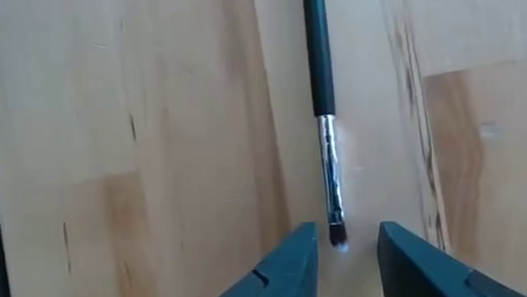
Check whether the dark-handled brush sits less than 100 mm away from the jaw tips. Reply YES or NO. YES
If I wanted my jaws lined up with the silver ferrule seen at <330, 165>, how far would I slide sideways? I need to move sideways to line up with the silver ferrule seen at <330, 165>, and the move is 7 mm to the left.
